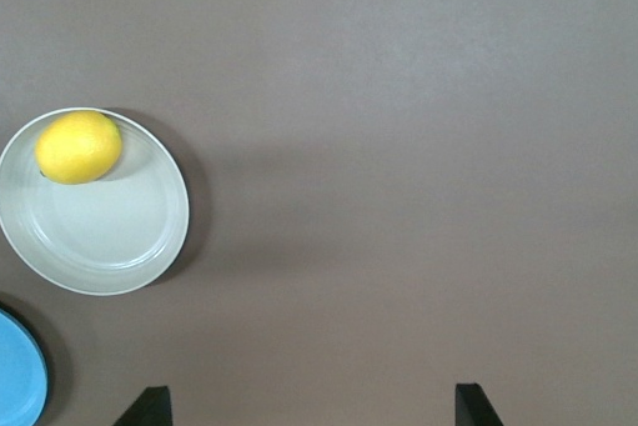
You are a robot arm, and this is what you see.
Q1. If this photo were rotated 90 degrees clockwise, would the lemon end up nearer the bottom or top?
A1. top

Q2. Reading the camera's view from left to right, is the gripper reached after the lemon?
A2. yes

